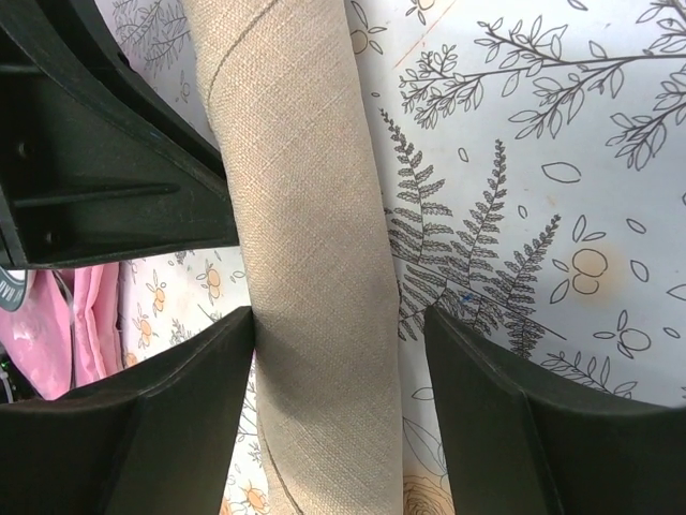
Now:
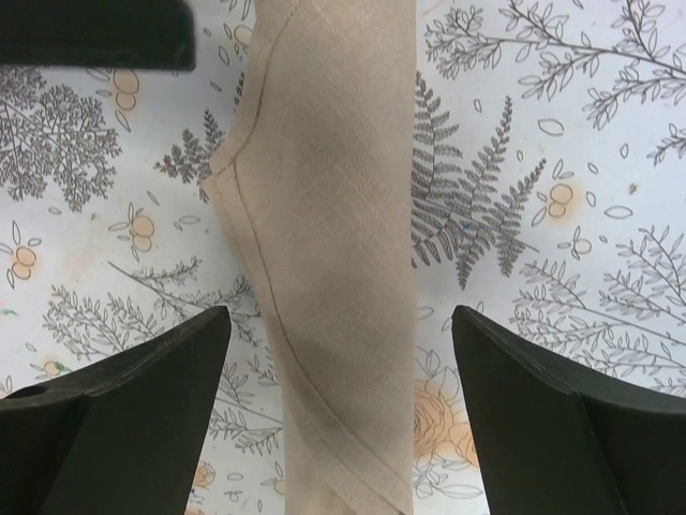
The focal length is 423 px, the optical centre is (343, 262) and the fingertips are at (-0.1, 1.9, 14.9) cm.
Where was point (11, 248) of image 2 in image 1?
[153, 288]
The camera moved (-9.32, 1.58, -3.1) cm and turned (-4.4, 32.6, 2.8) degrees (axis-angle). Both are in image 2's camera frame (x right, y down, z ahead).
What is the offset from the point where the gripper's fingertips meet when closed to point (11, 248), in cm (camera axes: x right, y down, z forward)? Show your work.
Match in image 1: (153, 288)
Lens distortion: small
Without the rotation = (153, 288) rotated by (4.4, -32.6, -2.8) degrees = (-299, 285)
Parallax in x = -299 - 11 = -310 px
Pixels from centre = -299 - 343 = -642 px
Depth = (focal length * move right - pixels from centre * move ahead) / parallax = (423 * (-9.32) - (-642) * (-3.1)) / (-310) = (-3942.36 - 1990.2) / (-310) = -5932.56 / (-310) = 19.1 cm
Right of the camera ≈ -15.2 cm
Down from the camera ≈ -0.6 cm
From the fingertips = (right, down, depth) - fingertips = (-15.2, -0.6, 19.1) - (-0.1, 1.9, 14.9) = (-15.1, -2.5, 4.2) cm
Between the fingers? no
